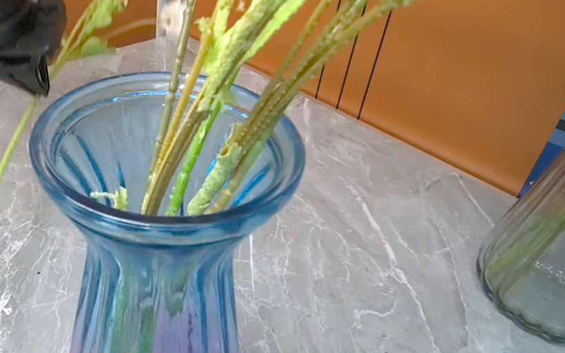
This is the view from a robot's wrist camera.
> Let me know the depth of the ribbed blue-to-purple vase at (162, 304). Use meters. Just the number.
0.171
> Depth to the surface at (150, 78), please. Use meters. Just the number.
0.206
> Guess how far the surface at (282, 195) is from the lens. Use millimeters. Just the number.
156
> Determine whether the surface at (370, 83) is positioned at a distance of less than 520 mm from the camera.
No.
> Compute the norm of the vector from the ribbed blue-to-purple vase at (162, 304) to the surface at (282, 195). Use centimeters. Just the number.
6.0
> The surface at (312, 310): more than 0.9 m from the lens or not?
No.
